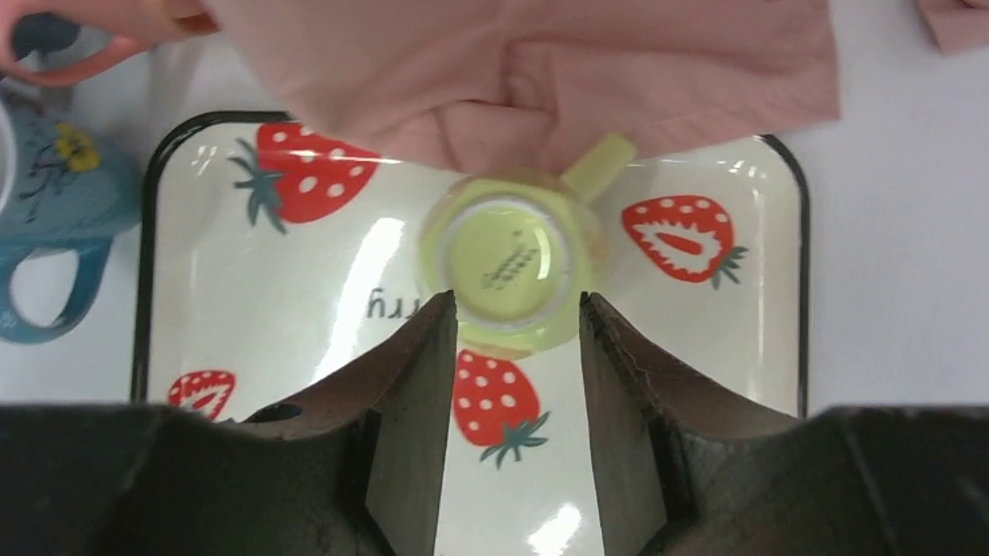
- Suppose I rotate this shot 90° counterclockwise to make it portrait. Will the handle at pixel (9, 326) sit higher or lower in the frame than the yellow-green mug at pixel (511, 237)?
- Lower
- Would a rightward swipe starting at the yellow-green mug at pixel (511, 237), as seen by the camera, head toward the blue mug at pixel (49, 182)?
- No
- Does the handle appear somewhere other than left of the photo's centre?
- No
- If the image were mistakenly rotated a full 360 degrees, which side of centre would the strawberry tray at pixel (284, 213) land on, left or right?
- Left
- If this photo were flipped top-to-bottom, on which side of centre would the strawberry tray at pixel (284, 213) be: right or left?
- Left
